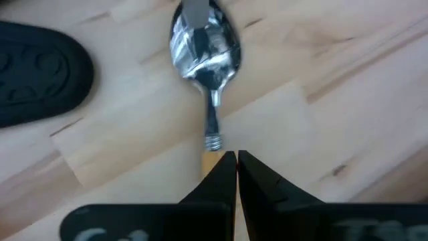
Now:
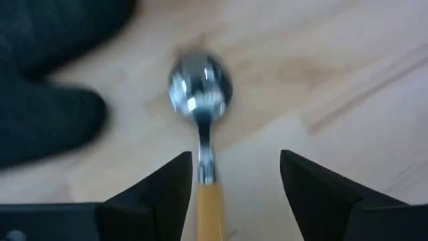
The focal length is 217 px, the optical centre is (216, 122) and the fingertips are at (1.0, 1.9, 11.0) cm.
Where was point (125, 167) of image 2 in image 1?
[122, 132]
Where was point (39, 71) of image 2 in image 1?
out of view
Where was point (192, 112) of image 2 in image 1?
[199, 78]
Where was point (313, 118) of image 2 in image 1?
[312, 87]
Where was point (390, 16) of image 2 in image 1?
out of view
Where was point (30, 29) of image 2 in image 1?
out of view
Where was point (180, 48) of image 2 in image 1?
out of view
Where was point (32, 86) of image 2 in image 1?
out of view
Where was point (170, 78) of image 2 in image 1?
[171, 32]
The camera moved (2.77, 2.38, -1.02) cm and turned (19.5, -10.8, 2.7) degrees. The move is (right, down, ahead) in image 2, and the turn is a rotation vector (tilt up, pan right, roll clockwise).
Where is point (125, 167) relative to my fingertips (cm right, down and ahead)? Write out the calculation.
Match in image 1: (122, 132)
Lens distortion: small
Corrected for the turn = (122, 132) rotated by (-19.5, 10.8, -2.7) degrees = (165, 211)
Disparity in y = 211 - 167 = 44 px
Pixels from centre = 211 - 122 = 89 px
Depth = (focal length · move down - pixels from centre · move ahead) / disparity = (217 · 2.38 - 89 · (-1.02)) / 44 = (516.46 - (-90.78)) / 44 = 607.24 / 44 = 13.8 cm
Right of the camera = (x - centre x) · depth / focal length = (125 - 216) · 13.8 / 217 = -5.8 cm
Down from the camera = (y - centre y) · depth / focal length = (167 - 122) · 13.8 / 217 = 2.9 cm
Offset = (right, down, depth) - fingertips = (-5.8, 2.9, 13.8) - (1.0, 1.9, 11.0) = (-6.8, 1.0, 2.8) cm
Would the fingertips close on that exact spot? no
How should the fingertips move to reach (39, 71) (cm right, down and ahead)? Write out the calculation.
Match in image 1: out of view, so can't triangulate
Estimated depth ≈ 15.4 cm
Right of the camera ≈ -12.7 cm
Down from the camera ≈ -3.7 cm
Offset = (right, down, depth) - fingertips = (-12.7, -3.7, 15.4) - (1.0, 1.9, 11.0) = (-13.7, -5.6, 4.4) cm
Would the fingertips close on that exact spot? no
